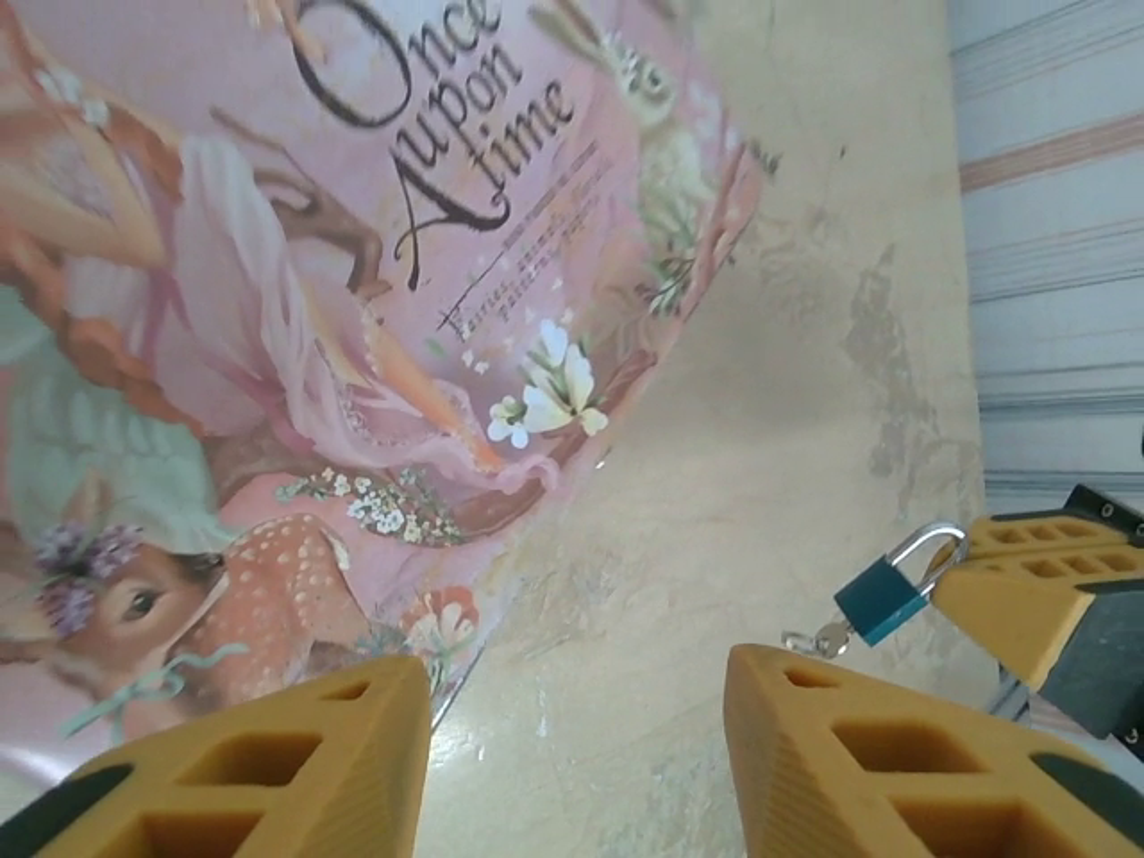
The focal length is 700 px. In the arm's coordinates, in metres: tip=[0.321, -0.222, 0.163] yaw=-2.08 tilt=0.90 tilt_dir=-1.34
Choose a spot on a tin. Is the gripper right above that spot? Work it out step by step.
Tin: at (270, 269)
Where the gripper would land: (355, 615)
Offset right in the image ≈ -0.020 m
Offset up in the image ≈ 0.067 m
Image right, in the arm's axes = (cos(yaw), sin(yaw)) = (cos(-2.08), sin(-2.08)) = (-0.487, -0.873)
Image up, in the arm's axes = (-sin(yaw), cos(yaw)) = (0.873, -0.487)
Move = offset right · image right + offset up · image up = -0.020 · (-0.487, -0.873) + 0.067 · (0.873, -0.487) = (0.068, -0.015) m
New position = tip + move = (0.321, -0.222) + (0.068, -0.015) = (0.389, -0.237) m
Length of the move = √(0.068² + (-0.015)²) = 0.070 m
Lined up (within 0.02 m)? 0.070 ≥ 0.02, so no
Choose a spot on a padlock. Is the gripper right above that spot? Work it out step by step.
Padlock: at (880, 599)
Where the gripper would land: (355, 615)
Offset right in the image ≈ 0.172 m
Offset up in the image ≈ -0.011 m, ignoring height (the point only appears above the landing spot because of the viewpoint)
Image right, in the arm's axes = (cos(yaw), sin(yaw)) = (cos(-2.08), sin(-2.08)) = (-0.487, -0.873)
Image up, in the arm's axes = (-sin(yaw), cos(yaw)) = (0.873, -0.487)
Move = offset right · image right + offset up · image up = 0.172 · (-0.487, -0.873) + (-0.011) · (0.873, -0.487) = (-0.093, -0.145) m
New position = tip + move = (0.321, -0.222) + (-0.093, -0.145) = (0.228, -0.367) m
Length of the move = √((-0.093)² + (-0.145)²) = 0.172 m
Lined up (within 0.02 m)? 0.172 ≥ 0.02, so no
